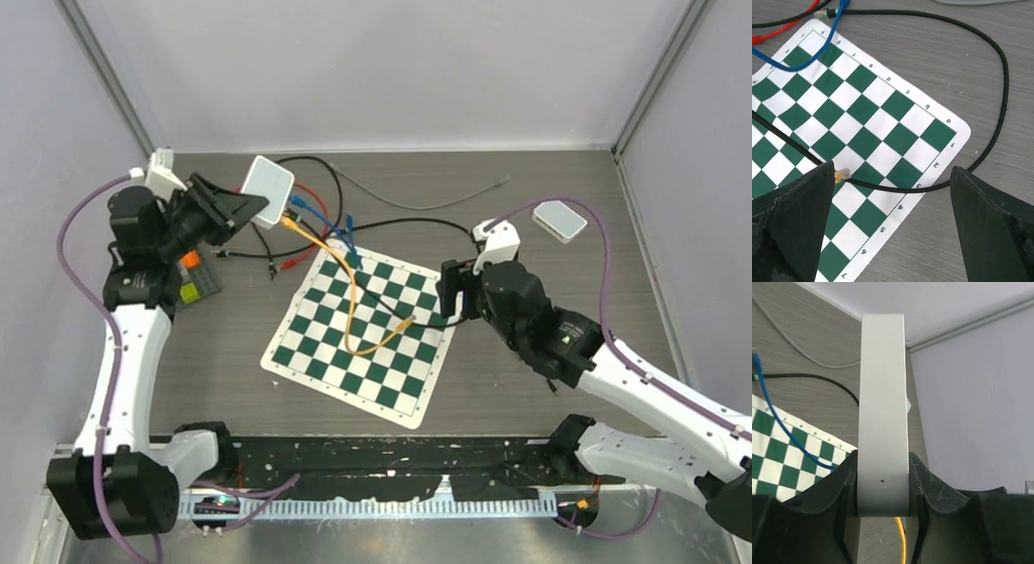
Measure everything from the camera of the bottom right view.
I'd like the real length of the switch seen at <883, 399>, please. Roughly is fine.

In the real world, the longest dimension of the switch seen at <883, 399> is about 10 cm.

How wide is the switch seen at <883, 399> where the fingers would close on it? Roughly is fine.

The physical width of the switch seen at <883, 399> comes out to 2 cm.

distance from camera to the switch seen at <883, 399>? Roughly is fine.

Relative to the camera, the switch seen at <883, 399> sits at a depth of 12 cm.

